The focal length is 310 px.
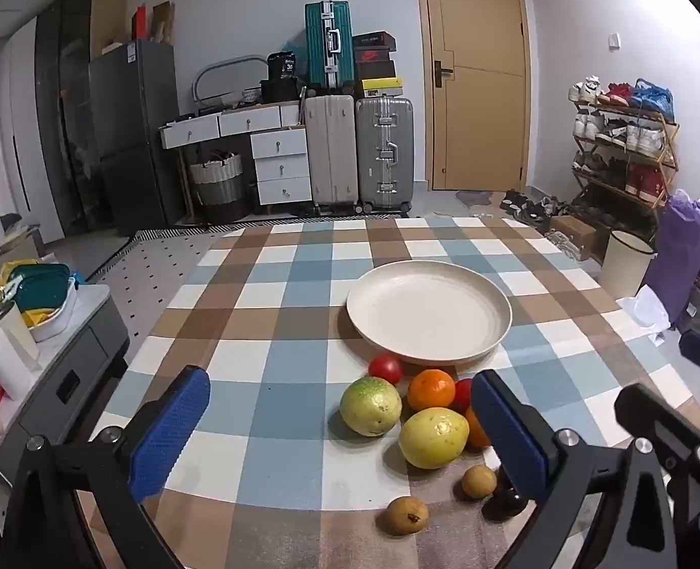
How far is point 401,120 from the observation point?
1.660 meters

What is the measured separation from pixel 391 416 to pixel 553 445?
16.7cm

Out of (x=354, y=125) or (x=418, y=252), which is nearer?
(x=418, y=252)

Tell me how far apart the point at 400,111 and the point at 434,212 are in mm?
695

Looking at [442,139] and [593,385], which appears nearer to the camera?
[593,385]

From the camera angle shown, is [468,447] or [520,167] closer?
[468,447]

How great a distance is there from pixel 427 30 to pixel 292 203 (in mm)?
1690

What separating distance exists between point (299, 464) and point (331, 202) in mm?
1865

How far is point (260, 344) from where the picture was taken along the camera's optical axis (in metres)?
0.341

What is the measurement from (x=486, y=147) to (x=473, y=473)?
2.596 metres

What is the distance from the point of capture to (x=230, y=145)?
2001mm

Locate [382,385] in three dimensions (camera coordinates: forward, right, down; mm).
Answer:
(234, 26, 78)

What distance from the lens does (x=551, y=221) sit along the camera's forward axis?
4.733 feet

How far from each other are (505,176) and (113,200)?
10.436 ft

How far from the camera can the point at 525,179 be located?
2.334m

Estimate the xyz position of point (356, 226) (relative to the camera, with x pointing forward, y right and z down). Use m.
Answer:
(0.632, 0.014, -0.118)

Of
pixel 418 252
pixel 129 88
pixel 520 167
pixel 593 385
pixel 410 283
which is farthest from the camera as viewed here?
pixel 520 167

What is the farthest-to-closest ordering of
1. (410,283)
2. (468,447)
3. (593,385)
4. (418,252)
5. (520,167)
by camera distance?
(520,167), (418,252), (410,283), (593,385), (468,447)

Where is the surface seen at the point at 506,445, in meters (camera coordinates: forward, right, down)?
(0.080, 0.050, 0.051)

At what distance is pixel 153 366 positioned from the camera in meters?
0.302

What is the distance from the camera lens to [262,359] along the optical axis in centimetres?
32.2

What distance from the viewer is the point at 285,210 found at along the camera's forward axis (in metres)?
2.018

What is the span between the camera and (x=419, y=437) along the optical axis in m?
0.195
